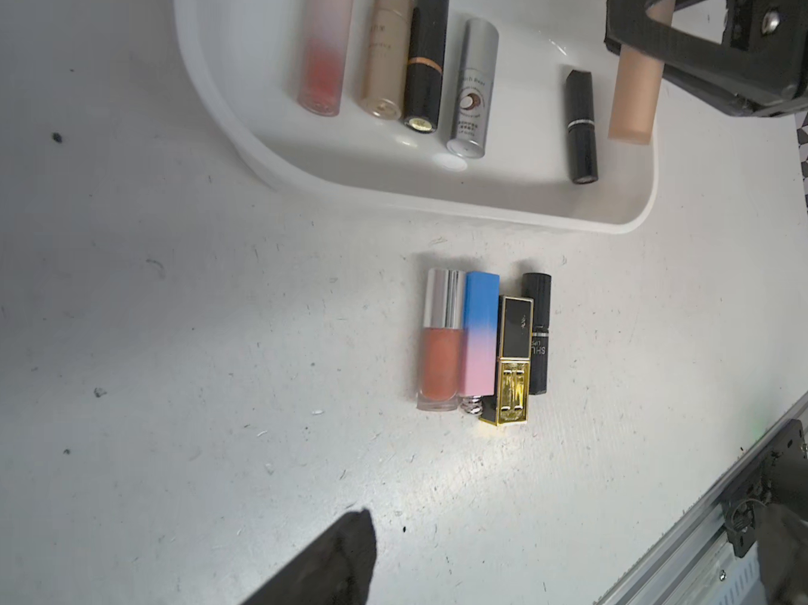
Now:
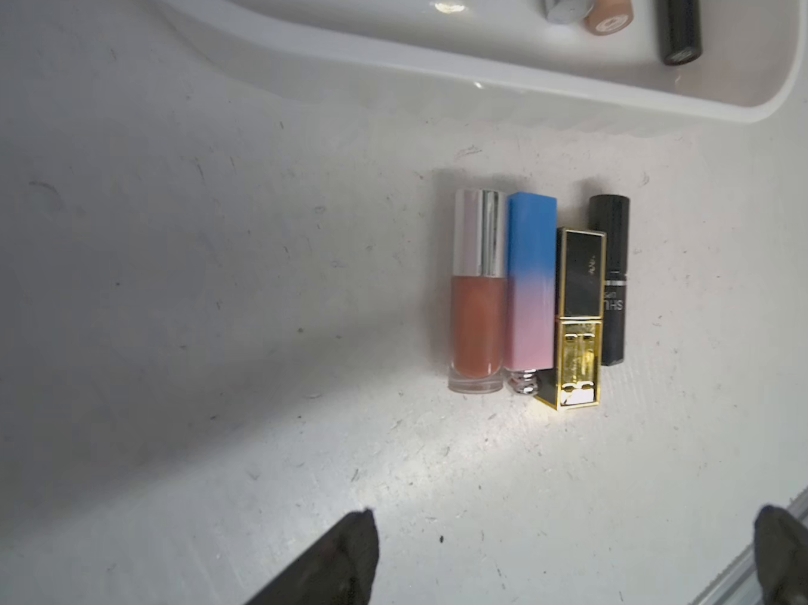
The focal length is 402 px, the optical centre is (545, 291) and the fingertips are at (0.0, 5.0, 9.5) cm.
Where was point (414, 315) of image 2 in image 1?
[394, 355]
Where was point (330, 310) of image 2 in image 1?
[335, 350]
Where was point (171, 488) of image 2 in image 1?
[211, 478]
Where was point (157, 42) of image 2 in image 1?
[237, 172]
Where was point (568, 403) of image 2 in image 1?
[504, 421]
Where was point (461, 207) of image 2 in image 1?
[432, 281]
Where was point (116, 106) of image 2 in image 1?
[206, 211]
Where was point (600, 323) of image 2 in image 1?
[528, 363]
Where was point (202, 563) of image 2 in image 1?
[227, 537]
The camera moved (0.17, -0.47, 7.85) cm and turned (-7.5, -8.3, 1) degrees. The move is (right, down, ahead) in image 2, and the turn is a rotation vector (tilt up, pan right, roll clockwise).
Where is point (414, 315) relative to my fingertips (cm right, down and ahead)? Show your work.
In image 1: (394, 355)
Lens distortion: small
Without the rotation = (394, 355) rotated by (7.5, 8.3, -1) degrees = (460, 302)
Disparity in x = 460 − 414 = 46 px
Pixels from centre = 460 − 545 = -85 px
Depth = (focal length × move right − pixels from centre × move ahead) ÷ disparity = (402 × 0.17 − (-85) × 7.85) ÷ 46 = (68.34 − (-667.25)) ÷ 46 = 735.59 ÷ 46 = 16.0 cm
Right of the camera = (x − centre x) × depth ÷ focal length = (414 − 545) × 16.0 ÷ 402 = -5.2 cm
Down from the camera = (y − centre y) × depth ÷ focal length = (315 − 291) × 16.0 ÷ 402 = 1.0 cm
Offset = (right, down, depth) − fingertips = (-5.2, 1.0, 16.0) − (0.0, 5.0, 9.5) = (-5.2, -4.0, 6.5) cm
If I closed now, would that point be between the fingertips? no
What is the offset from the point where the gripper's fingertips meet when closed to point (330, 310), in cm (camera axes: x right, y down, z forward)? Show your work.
In image 1: (335, 350)
Lens distortion: small
Without the rotation = (335, 350) rotated by (7.5, 8.3, -1) degrees = (407, 298)
Disparity in x = 407 − 330 = 77 px
Pixels from centre = 407 − 545 = -138 px
Depth = (focal length × move right − pixels from centre × move ahead) ÷ disparity = (402 × 0.17 − (-138) × 7.85) ÷ 77 = (68.34 − (-1083.3)) ÷ 77 = 1151.64 ÷ 77 = 15.0 cm
Right of the camera = (x − centre x) × depth ÷ focal length = (330 − 545) × 15.0 ÷ 402 = -8.0 cm
Down from the camera = (y − centre y) × depth ÷ focal length = (310 − 291) × 15.0 ÷ 402 = 0.7 cm
Offset = (right, down, depth) − fingertips = (-8.0, 0.7, 15.0) − (0.0, 5.0, 9.5) = (-8.0, -4.3, 5.5) cm
If I closed now, would that point be between the fingertips? no
